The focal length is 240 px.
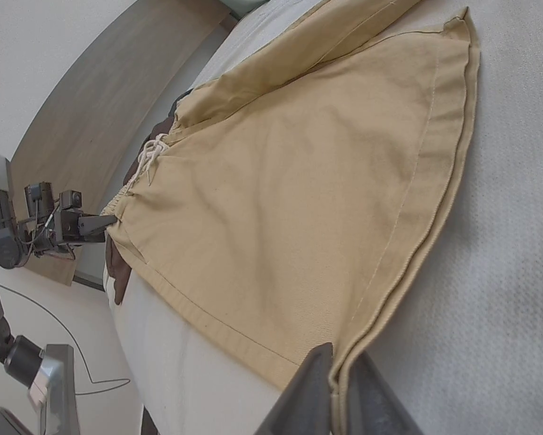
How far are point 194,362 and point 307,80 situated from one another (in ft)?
0.871

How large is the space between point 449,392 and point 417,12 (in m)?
0.257

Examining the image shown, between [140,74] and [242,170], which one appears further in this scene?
[140,74]

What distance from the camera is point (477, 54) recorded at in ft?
0.293

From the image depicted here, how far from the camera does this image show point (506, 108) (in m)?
0.073

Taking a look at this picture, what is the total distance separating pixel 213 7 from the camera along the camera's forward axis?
3.617ft

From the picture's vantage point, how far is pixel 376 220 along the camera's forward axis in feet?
0.348

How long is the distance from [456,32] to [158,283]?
323 millimetres

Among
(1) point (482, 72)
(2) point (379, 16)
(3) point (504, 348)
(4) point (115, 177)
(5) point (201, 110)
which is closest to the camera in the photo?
(3) point (504, 348)

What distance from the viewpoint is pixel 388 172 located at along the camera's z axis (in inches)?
4.33

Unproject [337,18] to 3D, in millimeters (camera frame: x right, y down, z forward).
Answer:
(47, -175, 172)

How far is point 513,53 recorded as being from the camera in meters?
0.074

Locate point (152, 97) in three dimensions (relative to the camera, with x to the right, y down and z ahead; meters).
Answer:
(-0.533, -0.502, 0.984)

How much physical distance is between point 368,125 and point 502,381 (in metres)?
0.140

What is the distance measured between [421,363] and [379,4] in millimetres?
248

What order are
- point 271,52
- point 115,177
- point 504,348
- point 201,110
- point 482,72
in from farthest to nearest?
point 115,177, point 201,110, point 271,52, point 482,72, point 504,348

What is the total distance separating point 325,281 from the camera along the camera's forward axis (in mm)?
117

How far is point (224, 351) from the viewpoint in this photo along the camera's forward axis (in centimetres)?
15.5

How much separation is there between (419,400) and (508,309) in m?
0.046

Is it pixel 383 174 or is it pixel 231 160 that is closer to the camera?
pixel 383 174

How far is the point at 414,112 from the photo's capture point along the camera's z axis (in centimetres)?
10.9

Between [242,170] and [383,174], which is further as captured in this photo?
[242,170]

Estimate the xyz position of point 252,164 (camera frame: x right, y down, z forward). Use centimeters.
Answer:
(-1.8, -4.7, 21.9)
